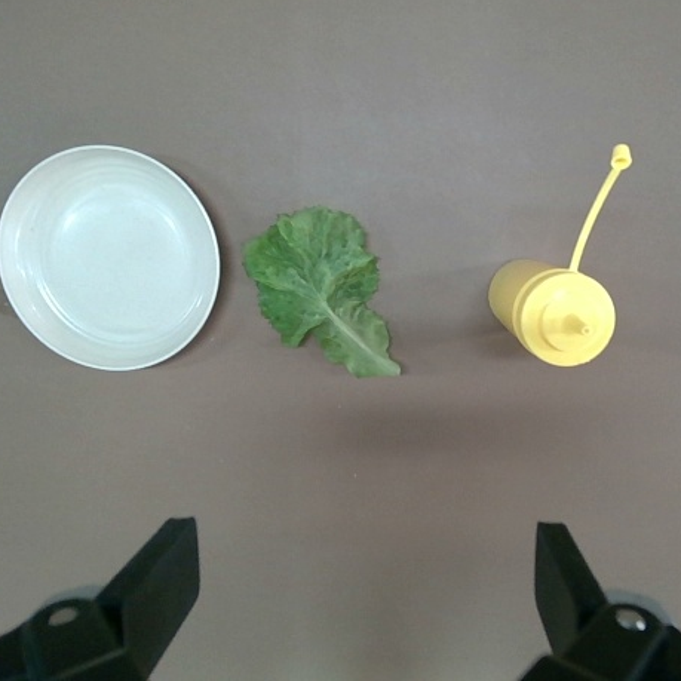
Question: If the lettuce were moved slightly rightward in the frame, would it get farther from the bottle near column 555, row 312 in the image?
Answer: No

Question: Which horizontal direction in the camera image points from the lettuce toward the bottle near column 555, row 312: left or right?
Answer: Right

